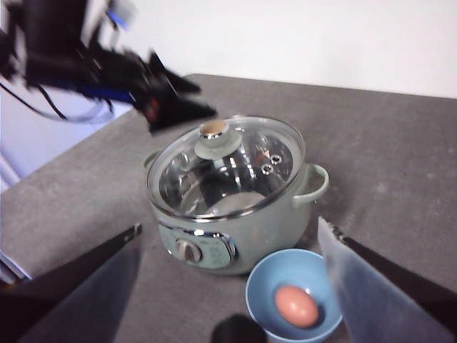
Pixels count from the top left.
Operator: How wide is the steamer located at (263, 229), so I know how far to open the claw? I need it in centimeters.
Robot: around 23.2cm
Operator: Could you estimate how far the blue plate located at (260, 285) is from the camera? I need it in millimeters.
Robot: around 419mm
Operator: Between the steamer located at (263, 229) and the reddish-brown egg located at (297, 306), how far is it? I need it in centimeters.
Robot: around 9.8cm
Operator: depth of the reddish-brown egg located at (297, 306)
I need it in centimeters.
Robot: around 39.0cm
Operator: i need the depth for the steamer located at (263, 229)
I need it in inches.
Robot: around 16.1in
